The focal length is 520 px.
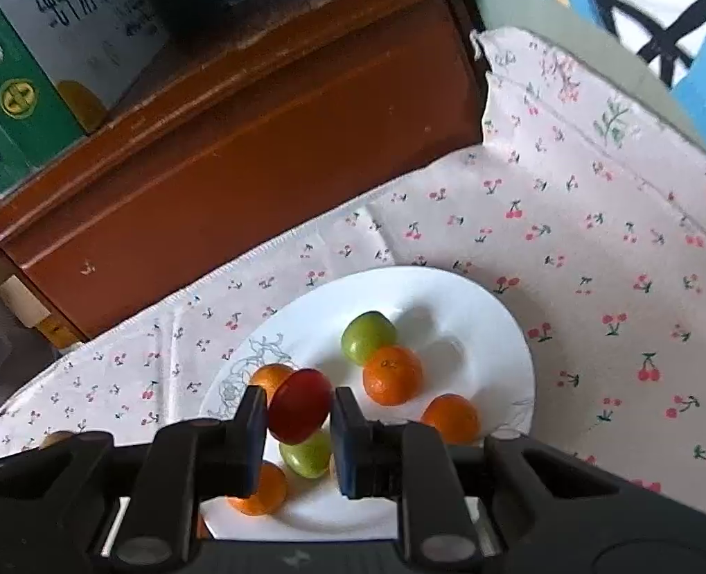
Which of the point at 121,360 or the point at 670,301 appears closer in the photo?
the point at 670,301

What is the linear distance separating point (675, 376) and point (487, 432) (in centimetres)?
10.2

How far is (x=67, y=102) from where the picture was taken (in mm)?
317

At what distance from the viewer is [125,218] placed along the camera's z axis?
0.396m

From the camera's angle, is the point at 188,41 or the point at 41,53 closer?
the point at 41,53

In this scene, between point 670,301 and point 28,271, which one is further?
point 28,271

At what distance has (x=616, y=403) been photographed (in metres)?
0.229

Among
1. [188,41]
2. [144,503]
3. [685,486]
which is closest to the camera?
[144,503]

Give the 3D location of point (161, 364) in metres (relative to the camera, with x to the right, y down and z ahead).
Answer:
(-0.154, 0.064, 0.396)

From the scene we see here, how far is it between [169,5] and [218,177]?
30.7 centimetres

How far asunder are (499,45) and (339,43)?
0.384ft

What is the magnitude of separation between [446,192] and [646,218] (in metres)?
0.169

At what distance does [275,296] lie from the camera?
0.397m

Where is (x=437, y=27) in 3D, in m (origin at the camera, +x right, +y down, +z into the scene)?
(0.069, -0.196, 0.356)

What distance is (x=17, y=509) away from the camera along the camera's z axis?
0.056 metres

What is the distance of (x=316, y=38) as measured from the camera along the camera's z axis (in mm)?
328

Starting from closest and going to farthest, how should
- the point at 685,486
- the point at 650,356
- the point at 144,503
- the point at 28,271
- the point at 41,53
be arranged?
the point at 144,503
the point at 685,486
the point at 650,356
the point at 41,53
the point at 28,271

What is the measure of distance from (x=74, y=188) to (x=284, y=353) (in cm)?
20.9

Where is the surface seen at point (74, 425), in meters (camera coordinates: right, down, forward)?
(-0.239, 0.122, 0.389)

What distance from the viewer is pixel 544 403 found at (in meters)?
0.249

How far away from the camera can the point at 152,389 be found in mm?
380

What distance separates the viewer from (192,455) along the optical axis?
3.23 inches

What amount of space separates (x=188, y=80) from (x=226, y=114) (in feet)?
0.140
